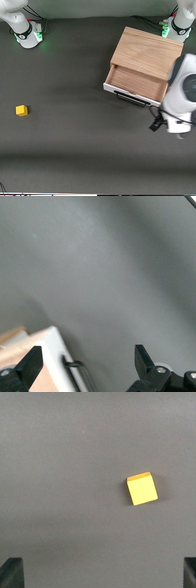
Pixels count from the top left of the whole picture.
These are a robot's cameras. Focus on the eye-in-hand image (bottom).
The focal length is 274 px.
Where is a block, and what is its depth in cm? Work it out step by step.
Pixel: (142, 489)
Edge pixels: (138, 474), (145, 502)
Span in the image = sqrt((145 - 138)^2 + (502 - 474)^2) = 29 px
Physical span ≈ 5.8 cm
Depth = focal length * physical span / span in the image = 274 * 5.8 / 29 = 54.8 cm
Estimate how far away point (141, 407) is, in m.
0.570
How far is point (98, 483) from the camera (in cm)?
59.3
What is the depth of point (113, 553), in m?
0.614
